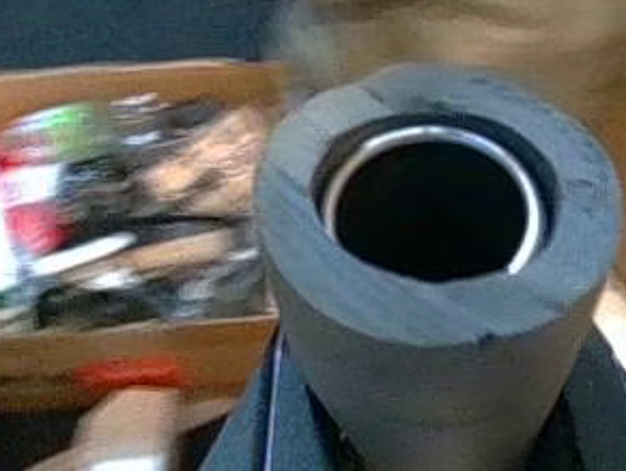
Estimate the real-world distance between point x=435, y=416 and the dark grey foam grip at x=433, y=241. Answer in cm.
=> 1.6cm.
How far away does the dark grey foam grip at x=433, y=241 sit from the point where this was shot?
A: 4.8cm B: 7.8cm
=> B
Estimate depth: point x=521, y=355.
A: 23.2cm B: 6.4cm C: 44.1cm D: 12.2cm
=> B
i need the depth for point x=536, y=280
A: 6.3cm B: 1.6cm C: 3.2cm D: 0.8cm
=> A
Say how far point x=84, y=401 is from point x=521, y=355.
A: 91.1cm B: 132.3cm
=> A
